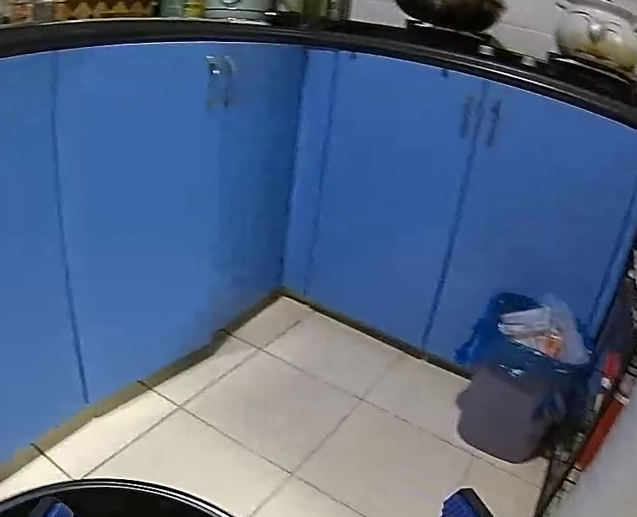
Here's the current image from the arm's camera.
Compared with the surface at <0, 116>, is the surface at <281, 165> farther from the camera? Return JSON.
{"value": true}
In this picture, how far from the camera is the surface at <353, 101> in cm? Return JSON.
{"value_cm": 122}
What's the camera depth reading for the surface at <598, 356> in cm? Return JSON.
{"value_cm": 95}
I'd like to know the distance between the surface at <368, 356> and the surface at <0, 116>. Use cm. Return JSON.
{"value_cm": 103}
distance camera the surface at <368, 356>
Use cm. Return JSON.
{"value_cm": 133}
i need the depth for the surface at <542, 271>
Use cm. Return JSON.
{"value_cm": 109}
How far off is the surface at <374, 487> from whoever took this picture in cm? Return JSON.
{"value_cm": 92}
